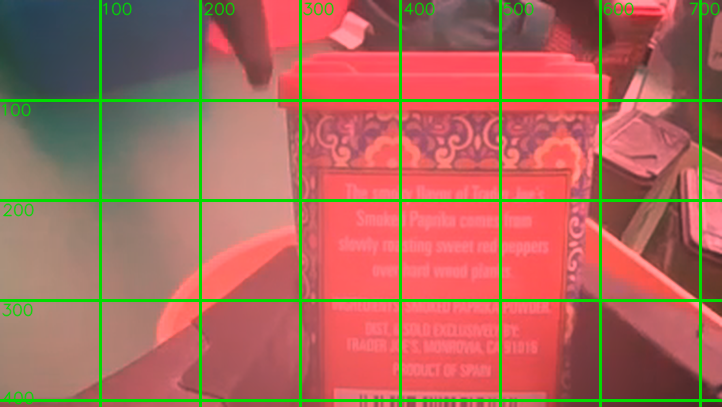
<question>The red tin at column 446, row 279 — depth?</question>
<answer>Looks like 3.1 inches.</answer>
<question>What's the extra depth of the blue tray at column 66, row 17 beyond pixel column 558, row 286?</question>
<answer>Roughly 9.9 inches.</answer>
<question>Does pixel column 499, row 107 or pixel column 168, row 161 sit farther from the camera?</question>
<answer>Pixel column 168, row 161, I'd say.</answer>
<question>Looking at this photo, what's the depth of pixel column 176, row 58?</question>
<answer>Its depth is about 15.6 inches.</answer>
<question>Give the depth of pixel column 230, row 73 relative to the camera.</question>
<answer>Estimated at 16.4 inches.</answer>
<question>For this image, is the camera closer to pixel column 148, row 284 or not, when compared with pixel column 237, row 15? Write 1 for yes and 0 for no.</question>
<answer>0</answer>
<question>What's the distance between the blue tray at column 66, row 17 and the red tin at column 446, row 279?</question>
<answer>I'd say 12.8 inches.</answer>
